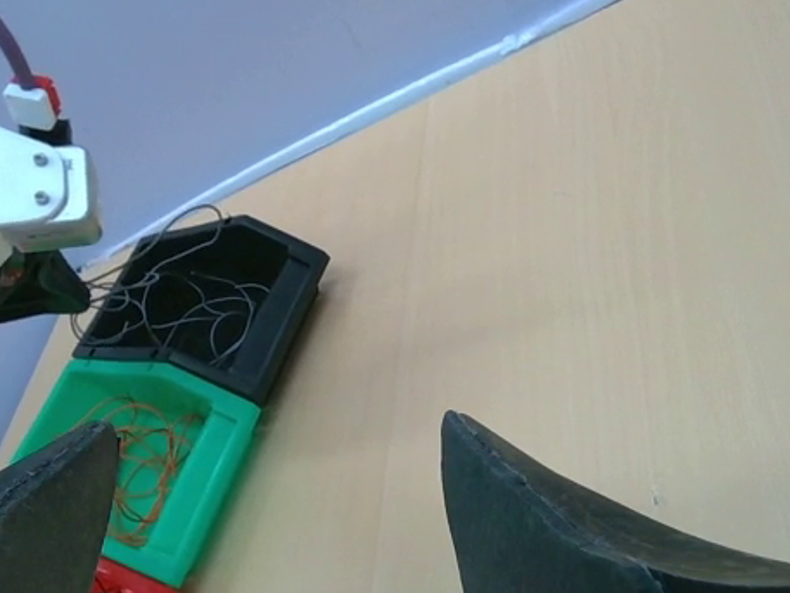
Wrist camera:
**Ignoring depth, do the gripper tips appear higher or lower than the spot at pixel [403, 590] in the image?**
higher

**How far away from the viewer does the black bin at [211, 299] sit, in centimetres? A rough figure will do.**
57 cm

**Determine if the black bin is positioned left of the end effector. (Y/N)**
Y

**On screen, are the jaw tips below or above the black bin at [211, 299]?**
below

